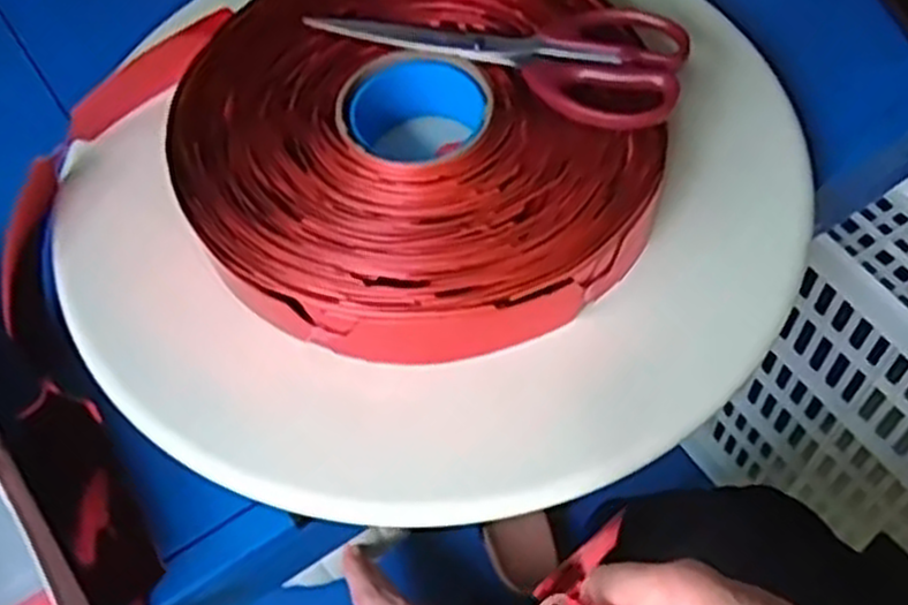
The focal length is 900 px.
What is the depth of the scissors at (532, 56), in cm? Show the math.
Edge pixels: (308, 26), (682, 28)
True span across the line of sight: about 19.8 cm
Span in pixels = sqrt((682 - 308)^2 + (28 - 26)^2) = 374 px
Distance = focal length * true span / span in pixels = 900 * 19.8 / 374 = 47.6 cm
